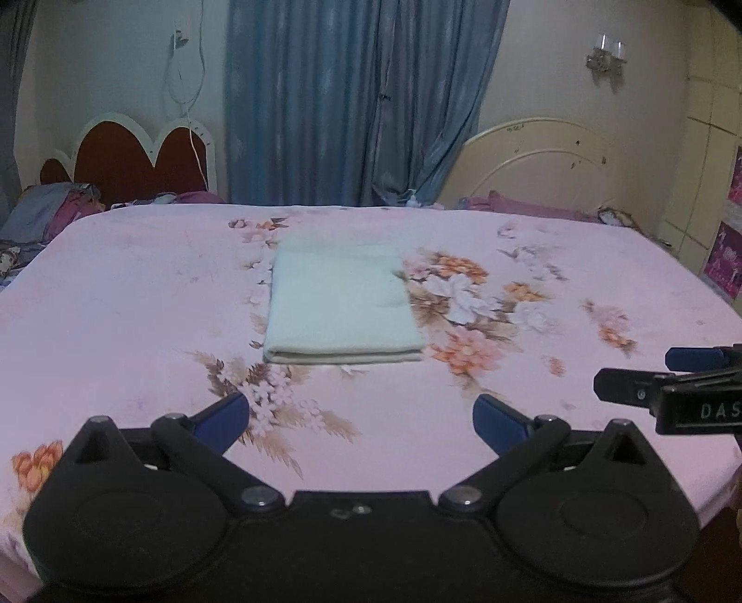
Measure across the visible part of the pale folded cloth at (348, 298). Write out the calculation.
Physical size ~ 19.7 cm
Opposite edges: (270, 298), (408, 298)
Size in the image = 408 - 270 = 138 px
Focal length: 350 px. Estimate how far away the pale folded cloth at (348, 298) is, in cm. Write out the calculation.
Depth = focal length * physical size / size in the image = 350 * 19.7 / 138 = 50.0 cm
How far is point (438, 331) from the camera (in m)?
0.48
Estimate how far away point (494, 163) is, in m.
1.80
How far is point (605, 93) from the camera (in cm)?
151.6
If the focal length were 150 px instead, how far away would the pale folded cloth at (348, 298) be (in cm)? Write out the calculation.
Depth = focal length * physical size / size in the image = 150 * 19.7 / 138 = 21.4 cm
